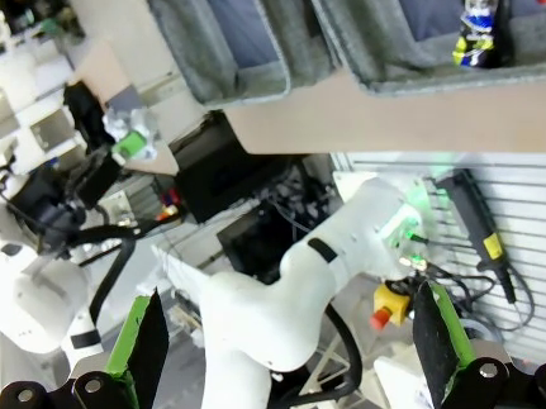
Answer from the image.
Q: Which object lies further away from the lens, the surface at column 404, row 237 or the surface at column 134, row 174?
A: the surface at column 134, row 174
Q: How far is the surface at column 517, row 175 from where the picture was taken?
A: 24.0 inches
Q: Report the depth value at the surface at column 22, row 184.
A: 19.3 inches
Q: How far is the surface at column 517, row 175 located from the surface at column 294, row 10?
A: 15.3 inches
Q: What distance separates the surface at column 404, row 237 from the surface at column 331, row 250?
A: 5.8 inches
Q: From the camera's point of view, is the surface at column 331, row 250 or the surface at column 441, row 348 farther away?
A: the surface at column 331, row 250
